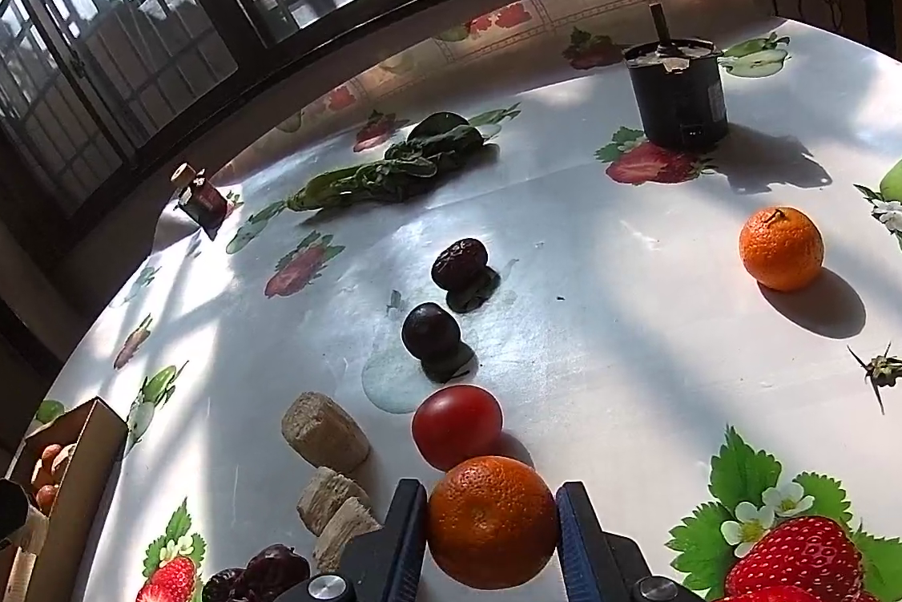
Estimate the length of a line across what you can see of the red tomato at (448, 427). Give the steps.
Actual size ≈ 3.2 cm
Endpoints: (415, 441), (500, 407)
Apparent size = sqrt((500 - 415)^2 + (441 - 407)^2) = 92 px
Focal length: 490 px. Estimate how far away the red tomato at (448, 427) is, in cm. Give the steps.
Depth = focal length * actual size / apparent size = 490 * 3.2 / 92 = 17.0 cm
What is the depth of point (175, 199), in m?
0.657
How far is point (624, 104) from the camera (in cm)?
33.9
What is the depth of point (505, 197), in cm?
30.0
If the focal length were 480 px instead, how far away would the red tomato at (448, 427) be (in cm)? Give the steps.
Depth = focal length * actual size / apparent size = 480 * 3.2 / 92 = 16.7 cm
